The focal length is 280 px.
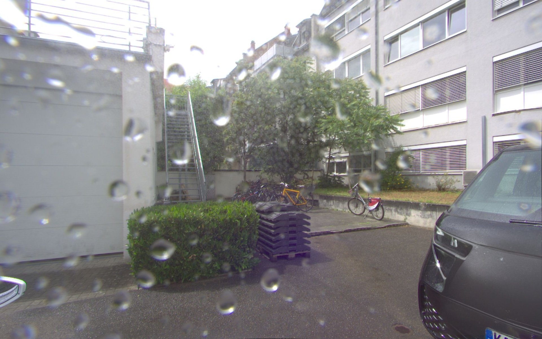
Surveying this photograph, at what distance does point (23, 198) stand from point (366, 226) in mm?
8143

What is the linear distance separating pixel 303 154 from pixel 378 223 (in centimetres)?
732

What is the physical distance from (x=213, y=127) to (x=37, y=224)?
1217 cm

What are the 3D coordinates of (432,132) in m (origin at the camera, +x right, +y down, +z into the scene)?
(7.74, -1.94, 13.28)

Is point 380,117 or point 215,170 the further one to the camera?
point 215,170

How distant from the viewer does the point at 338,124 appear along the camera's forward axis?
39.2 feet

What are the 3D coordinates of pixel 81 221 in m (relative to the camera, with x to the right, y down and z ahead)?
(-4.03, 0.95, 5.86)

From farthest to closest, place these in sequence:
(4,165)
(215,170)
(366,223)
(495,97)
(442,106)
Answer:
(215,170) > (442,106) > (495,97) > (366,223) > (4,165)

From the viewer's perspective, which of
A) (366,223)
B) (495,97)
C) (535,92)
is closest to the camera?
(366,223)

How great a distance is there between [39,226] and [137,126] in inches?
109

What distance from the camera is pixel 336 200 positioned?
11.2 metres

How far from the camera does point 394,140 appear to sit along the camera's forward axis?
598 inches

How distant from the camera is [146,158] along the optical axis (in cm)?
566

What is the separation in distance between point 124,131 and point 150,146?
58 centimetres

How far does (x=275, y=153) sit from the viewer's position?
14373 millimetres

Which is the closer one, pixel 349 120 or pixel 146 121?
pixel 146 121

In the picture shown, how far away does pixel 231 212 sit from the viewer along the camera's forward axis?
4.34 m

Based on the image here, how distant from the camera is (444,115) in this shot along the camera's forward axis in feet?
42.5

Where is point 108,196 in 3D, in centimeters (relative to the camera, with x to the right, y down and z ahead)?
(-356, 46, 606)

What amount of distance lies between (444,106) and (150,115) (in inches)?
510

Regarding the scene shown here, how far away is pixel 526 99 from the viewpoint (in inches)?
407

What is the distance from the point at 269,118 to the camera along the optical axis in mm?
13201

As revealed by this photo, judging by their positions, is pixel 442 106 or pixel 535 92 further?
pixel 442 106
